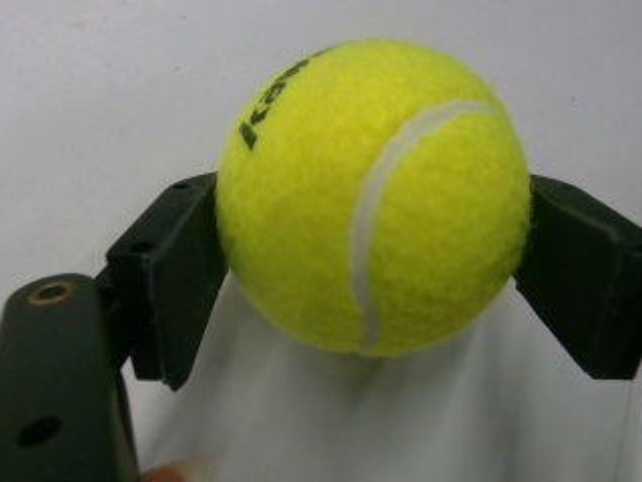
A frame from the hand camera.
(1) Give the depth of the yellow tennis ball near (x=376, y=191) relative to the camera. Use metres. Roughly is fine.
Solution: It's 0.07 metres away.
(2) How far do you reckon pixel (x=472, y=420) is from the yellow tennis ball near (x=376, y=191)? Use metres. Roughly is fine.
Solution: I get 0.07 metres.
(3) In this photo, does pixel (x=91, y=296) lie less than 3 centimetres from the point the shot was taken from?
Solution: No
